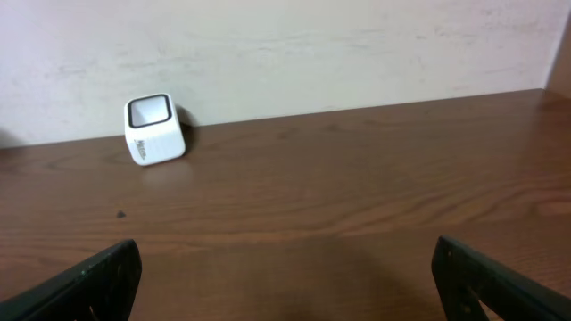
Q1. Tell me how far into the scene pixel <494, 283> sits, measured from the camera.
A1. 2.7 in

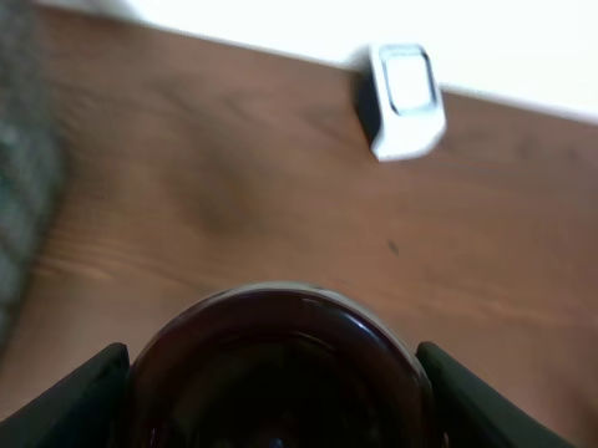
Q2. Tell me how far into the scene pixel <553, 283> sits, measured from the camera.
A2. 22.0 in

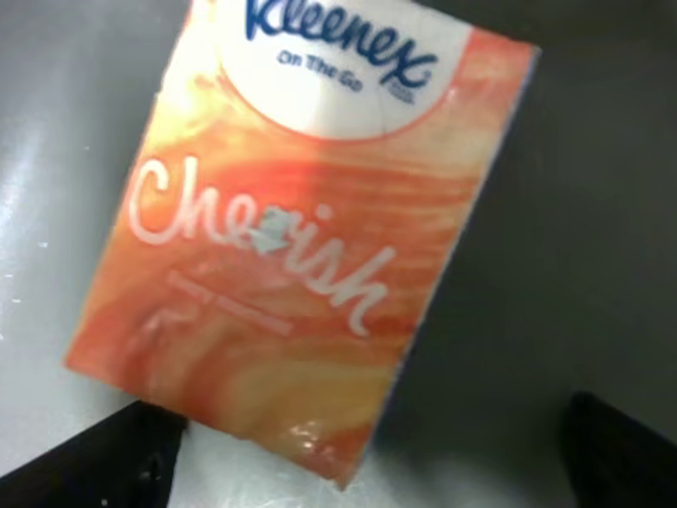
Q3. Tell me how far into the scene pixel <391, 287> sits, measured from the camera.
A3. 2.7 in

